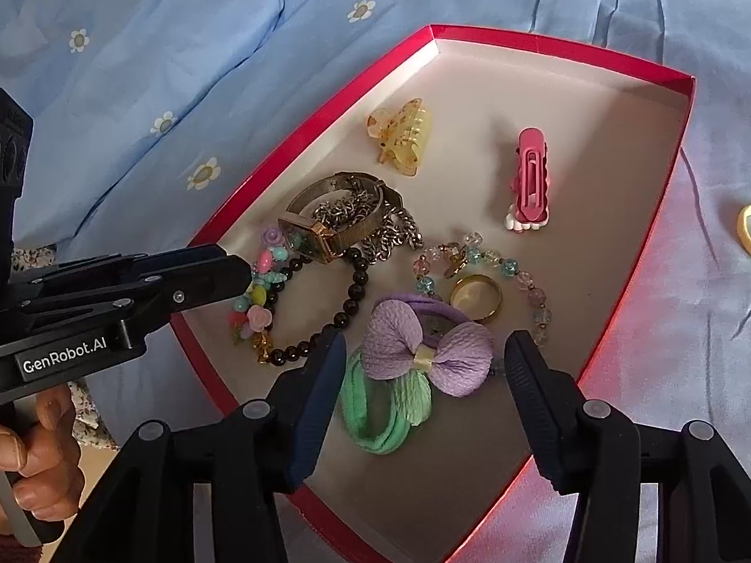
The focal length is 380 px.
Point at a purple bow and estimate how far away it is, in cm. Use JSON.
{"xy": [395, 343], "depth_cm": 13.0}
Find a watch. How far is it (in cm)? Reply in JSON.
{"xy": [307, 235], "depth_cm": 17.6}
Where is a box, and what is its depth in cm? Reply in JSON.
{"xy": [613, 114], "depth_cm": 20.2}
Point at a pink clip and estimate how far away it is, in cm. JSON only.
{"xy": [531, 210], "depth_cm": 16.8}
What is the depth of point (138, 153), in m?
0.448
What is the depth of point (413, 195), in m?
0.208
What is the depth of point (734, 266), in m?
0.129
